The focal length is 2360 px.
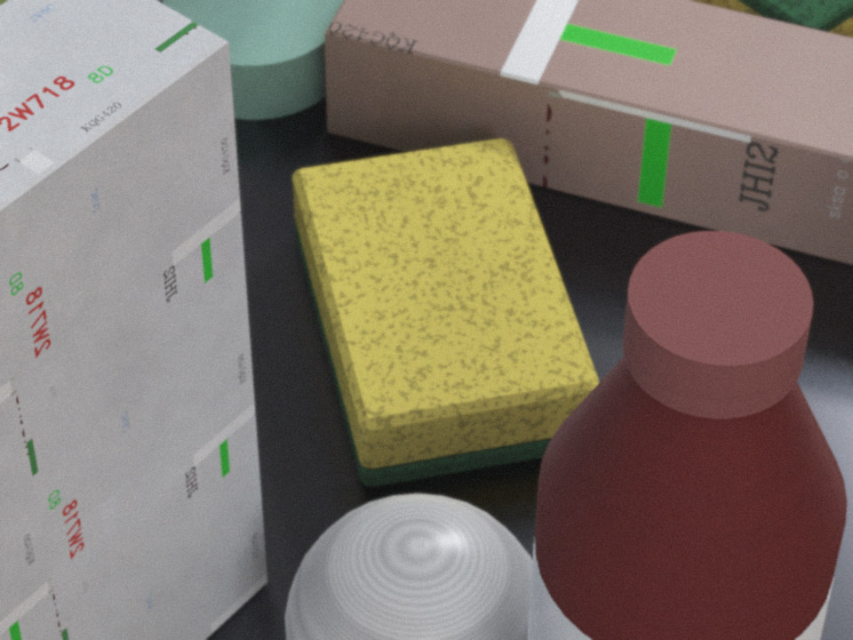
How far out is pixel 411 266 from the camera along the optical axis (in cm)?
58.5

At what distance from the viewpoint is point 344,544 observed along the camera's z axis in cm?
49.2

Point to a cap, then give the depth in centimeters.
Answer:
(268, 50), 64.5 centimeters

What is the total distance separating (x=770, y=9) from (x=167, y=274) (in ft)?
0.806

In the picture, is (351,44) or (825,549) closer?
(825,549)

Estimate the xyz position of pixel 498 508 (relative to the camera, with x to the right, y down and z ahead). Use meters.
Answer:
(0.017, 0.045, 0.565)

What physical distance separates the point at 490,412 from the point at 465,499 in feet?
0.079

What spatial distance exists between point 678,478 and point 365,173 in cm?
23.1

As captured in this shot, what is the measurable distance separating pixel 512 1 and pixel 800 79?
0.080 m

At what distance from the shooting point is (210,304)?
1.533 feet

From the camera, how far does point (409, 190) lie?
1.978 feet

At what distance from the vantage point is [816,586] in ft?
1.352

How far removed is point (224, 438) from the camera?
0.499 meters

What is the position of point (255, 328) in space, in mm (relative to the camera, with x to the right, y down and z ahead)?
(-44, 2, 603)

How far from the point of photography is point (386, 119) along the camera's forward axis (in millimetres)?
640

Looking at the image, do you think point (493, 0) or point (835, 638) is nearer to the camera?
point (835, 638)

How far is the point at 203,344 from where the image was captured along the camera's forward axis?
0.473m

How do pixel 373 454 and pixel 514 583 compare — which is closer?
pixel 514 583

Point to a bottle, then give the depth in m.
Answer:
[694,464], 0.391 m
